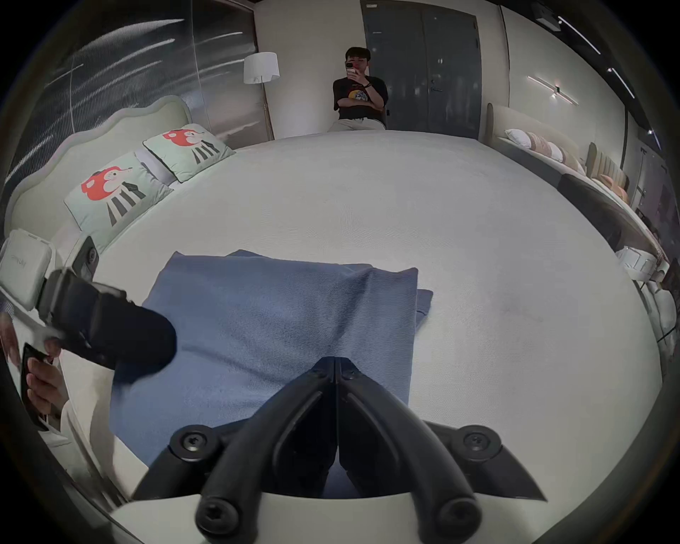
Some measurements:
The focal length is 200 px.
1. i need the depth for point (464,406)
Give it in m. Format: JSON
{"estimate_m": 0.089}
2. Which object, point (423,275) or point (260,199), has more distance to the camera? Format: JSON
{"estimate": "point (260,199)"}
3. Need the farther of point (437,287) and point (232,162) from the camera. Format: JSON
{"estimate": "point (232,162)"}
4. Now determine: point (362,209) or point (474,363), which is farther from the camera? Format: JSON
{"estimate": "point (362,209)"}
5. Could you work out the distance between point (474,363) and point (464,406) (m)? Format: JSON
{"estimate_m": 0.030}
